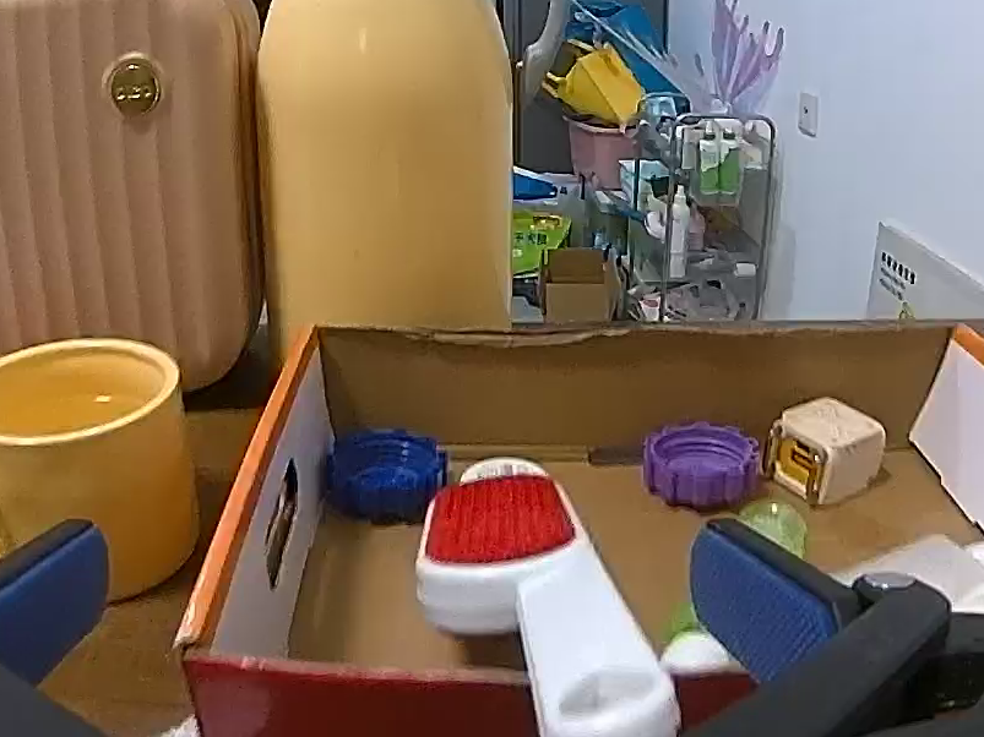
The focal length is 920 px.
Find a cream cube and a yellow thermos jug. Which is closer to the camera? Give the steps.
Cream cube: at (824, 449), depth ≈ 37.5 cm
Yellow thermos jug: at (381, 63), depth ≈ 43.6 cm
Compare the depths: 37.5 < 43.6
Closer: cream cube
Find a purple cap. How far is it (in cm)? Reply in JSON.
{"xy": [695, 467], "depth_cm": 38.8}
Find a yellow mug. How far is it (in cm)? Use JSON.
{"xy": [88, 467], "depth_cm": 31.5}
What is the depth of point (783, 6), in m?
1.866
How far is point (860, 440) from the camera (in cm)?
37.8
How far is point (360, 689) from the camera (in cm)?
20.8
